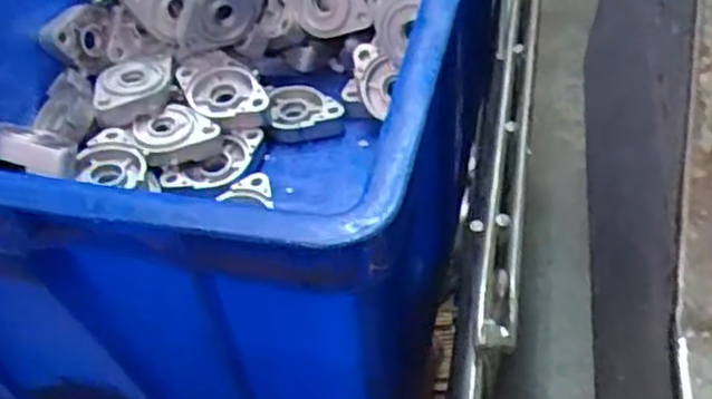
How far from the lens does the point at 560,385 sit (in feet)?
3.730

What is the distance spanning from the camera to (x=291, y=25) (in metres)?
0.717

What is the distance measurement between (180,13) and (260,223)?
47.8cm

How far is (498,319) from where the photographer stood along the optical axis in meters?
0.251

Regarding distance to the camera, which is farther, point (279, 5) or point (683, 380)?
point (279, 5)

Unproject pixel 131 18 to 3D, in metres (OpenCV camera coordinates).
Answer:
(-0.209, -0.168, 0.679)

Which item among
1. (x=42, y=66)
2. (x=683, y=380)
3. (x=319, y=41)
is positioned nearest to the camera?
(x=683, y=380)

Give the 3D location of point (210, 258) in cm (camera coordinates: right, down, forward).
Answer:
(-5.9, 2.4, 29.7)

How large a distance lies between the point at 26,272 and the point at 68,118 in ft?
1.195

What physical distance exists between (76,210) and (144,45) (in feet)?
1.503

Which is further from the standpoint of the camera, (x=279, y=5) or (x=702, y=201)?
(x=279, y=5)

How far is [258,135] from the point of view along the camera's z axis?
26.62 inches

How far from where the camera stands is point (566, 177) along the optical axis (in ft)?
4.374

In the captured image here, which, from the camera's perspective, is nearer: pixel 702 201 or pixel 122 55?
pixel 702 201

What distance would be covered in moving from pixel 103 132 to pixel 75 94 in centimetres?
5.6

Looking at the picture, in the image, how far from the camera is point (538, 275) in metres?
1.282

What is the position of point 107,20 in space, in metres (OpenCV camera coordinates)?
(-0.234, -0.168, 0.688)

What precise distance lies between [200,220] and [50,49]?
0.457 metres

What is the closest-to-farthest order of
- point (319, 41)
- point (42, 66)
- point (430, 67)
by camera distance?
point (430, 67), point (42, 66), point (319, 41)

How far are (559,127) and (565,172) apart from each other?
6.47 inches

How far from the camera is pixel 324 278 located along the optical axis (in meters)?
0.293

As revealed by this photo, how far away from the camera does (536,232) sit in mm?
1307

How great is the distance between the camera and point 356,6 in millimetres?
697
